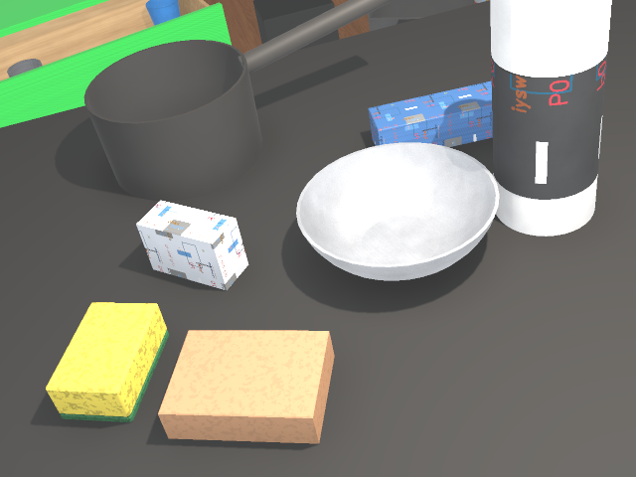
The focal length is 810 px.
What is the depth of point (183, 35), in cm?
161.0
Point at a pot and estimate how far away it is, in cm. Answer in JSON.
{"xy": [184, 85], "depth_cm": 92.7}
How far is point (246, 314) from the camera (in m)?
0.68
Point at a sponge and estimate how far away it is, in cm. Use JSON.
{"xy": [108, 362], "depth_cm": 61.2}
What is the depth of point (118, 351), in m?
0.62
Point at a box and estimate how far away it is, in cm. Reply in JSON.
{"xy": [193, 243], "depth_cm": 68.9}
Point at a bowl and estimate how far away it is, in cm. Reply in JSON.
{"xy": [397, 210], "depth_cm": 75.2}
